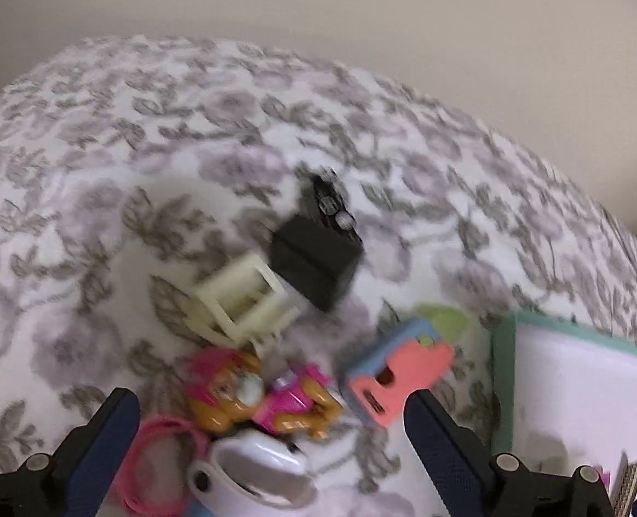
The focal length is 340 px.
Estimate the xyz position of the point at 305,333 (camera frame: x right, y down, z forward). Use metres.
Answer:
(-0.007, 0.046, 0.200)

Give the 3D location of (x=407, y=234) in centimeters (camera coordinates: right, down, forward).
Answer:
(7.0, -2.0, 25.8)

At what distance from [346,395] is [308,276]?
72 mm

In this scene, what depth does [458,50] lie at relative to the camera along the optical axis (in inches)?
14.45

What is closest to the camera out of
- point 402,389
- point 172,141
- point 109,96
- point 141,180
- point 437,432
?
point 437,432

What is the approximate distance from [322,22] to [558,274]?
436 millimetres

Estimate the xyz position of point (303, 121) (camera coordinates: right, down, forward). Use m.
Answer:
(-0.012, -0.140, 0.323)

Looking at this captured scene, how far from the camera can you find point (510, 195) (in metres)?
0.32

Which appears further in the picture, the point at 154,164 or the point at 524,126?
the point at 524,126

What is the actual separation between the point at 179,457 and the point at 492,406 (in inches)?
7.90

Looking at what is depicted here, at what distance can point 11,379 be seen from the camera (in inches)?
5.50

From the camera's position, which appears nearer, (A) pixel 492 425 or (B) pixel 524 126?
(A) pixel 492 425

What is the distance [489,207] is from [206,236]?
0.843 ft

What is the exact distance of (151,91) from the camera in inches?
13.25

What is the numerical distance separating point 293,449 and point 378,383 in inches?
2.26

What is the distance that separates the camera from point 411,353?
0.18 meters

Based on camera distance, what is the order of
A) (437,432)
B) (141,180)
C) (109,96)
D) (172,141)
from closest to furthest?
1. (437,432)
2. (141,180)
3. (172,141)
4. (109,96)

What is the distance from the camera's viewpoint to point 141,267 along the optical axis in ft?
0.67

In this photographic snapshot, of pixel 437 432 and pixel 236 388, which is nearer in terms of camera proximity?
pixel 437 432

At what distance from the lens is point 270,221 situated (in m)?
0.24

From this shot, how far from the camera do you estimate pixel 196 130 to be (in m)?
0.30

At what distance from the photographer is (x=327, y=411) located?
15.7 cm

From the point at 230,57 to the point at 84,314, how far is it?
1.312 ft
